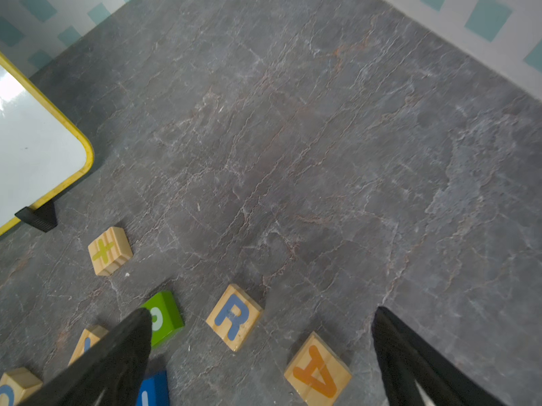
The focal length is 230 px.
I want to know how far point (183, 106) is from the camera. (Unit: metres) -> 0.249 metres or so.
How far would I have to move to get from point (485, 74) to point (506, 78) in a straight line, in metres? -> Best guess: 0.015 metres.
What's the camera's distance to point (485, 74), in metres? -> About 0.190 metres.
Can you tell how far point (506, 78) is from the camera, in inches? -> It's 7.4 inches away.
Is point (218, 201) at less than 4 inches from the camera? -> No
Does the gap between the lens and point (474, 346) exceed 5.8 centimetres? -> Yes
